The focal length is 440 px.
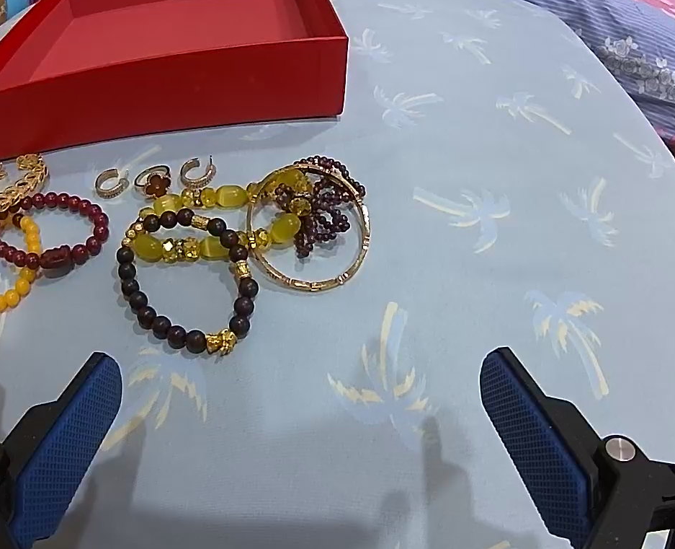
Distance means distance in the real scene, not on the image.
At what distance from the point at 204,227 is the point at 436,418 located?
4.82 inches

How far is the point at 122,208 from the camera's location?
0.670 feet

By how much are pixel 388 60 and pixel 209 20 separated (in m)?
0.163

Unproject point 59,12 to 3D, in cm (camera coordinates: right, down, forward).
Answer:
(-26.2, -24.4, 30.9)

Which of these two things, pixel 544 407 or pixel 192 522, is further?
pixel 192 522

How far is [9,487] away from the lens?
0.057 m

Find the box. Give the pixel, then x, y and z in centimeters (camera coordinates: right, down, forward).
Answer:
[170,37], at (-13.3, -19.0, 30.6)

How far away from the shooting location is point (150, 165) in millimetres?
221

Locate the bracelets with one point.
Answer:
(184,268)

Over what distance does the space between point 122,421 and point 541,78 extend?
1.166 ft

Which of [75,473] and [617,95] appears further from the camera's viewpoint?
[617,95]

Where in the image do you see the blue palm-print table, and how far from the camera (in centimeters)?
[516, 153], 24.4 centimeters

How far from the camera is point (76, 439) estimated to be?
0.081 m

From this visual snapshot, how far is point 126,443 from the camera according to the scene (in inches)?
5.53

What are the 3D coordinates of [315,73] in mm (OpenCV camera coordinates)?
(-11, -106, 219)

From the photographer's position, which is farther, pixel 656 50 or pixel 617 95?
pixel 656 50

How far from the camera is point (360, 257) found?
0.631ft

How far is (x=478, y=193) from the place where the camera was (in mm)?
222

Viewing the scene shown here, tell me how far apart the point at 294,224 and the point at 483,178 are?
4.28 inches

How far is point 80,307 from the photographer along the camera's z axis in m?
0.170
